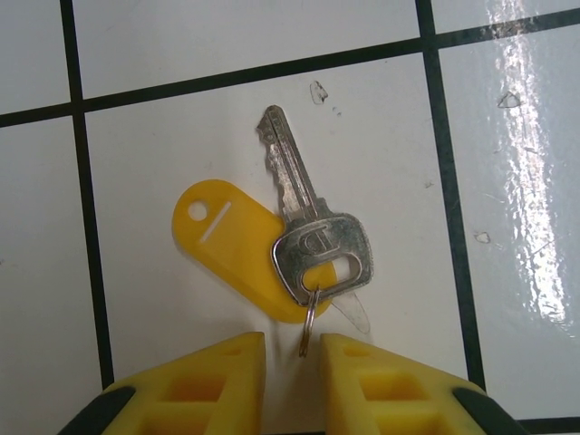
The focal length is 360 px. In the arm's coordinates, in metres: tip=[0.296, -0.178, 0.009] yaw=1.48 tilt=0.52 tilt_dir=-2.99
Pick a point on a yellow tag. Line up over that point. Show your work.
Yellow tag: at (232, 239)
Spot straight below the gripper: (294, 347)
Gap right in the image ≈ -0.017 m
Gap up in the image ≈ 0.029 m
Image right, in the arm's axes = (cos(yaw), sin(yaw)) = (cos(1.48), sin(1.48)) = (0.091, 0.996)
Image up, in the arm's axes = (-sin(yaw), cos(yaw)) = (-0.996, 0.091)
Move = gap right · image right + gap up · image up = -0.017 · (0.091, 0.996) + 0.029 · (-0.996, 0.091) = (-0.030, -0.014) m
Goal = tip + move = (0.296, -0.178) + (-0.030, -0.014) = (0.266, -0.192) m
Distance to move = √((-0.030)² + (-0.014)²) = 0.033 m
Already lined up (within 0.02 m)? 0.033 ≥ 0.02, so no
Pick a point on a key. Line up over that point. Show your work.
Key: at (319, 236)
Spot straight below the gripper: (294, 347)
Gap right in the image ≈ 0.006 m
Gap up in the image ≈ 0.030 m
Image right, in the arm's axes = (cos(yaw), sin(yaw)) = (cos(1.48), sin(1.48)) = (0.091, 0.996)
Image up, in the arm's axes = (-sin(yaw), cos(yaw)) = (-0.996, 0.091)
Move = gap right · image right + gap up · image up = 0.006 · (0.091, 0.996) + 0.030 · (-0.996, 0.091) = (-0.029, 0.009) m
Goal = tip + move = (0.296, -0.178) + (-0.029, 0.009) = (0.267, -0.169) m
Distance to move = √((-0.029)² + 0.009²) = 0.030 m
Already lined up (within 0.02 m)? 0.030 ≥ 0.02, so no
